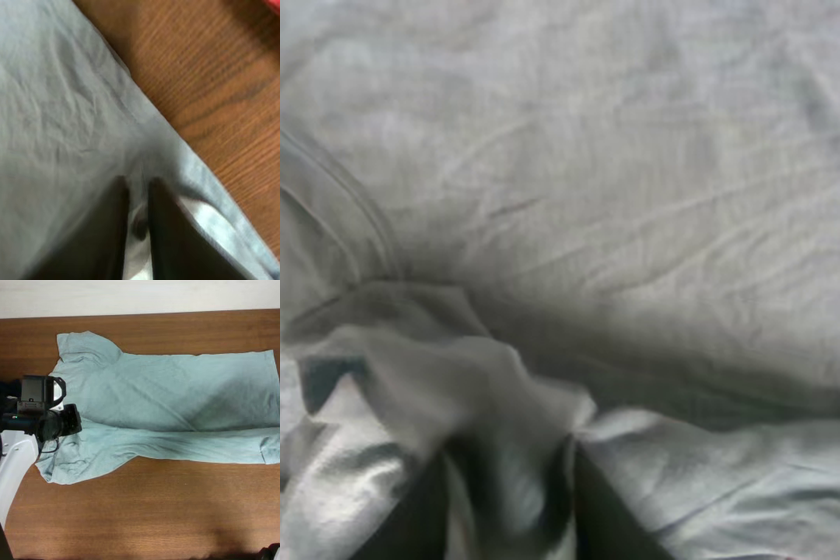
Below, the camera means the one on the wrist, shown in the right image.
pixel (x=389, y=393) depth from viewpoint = 16.5 cm
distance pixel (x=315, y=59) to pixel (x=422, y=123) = 4.2 cm
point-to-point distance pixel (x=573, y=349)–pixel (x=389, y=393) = 7.6 cm
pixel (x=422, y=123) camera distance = 18.4 cm
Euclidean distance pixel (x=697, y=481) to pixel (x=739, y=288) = 8.6 cm
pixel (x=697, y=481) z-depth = 22.0 cm
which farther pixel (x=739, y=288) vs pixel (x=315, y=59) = Pixel (x=739, y=288)
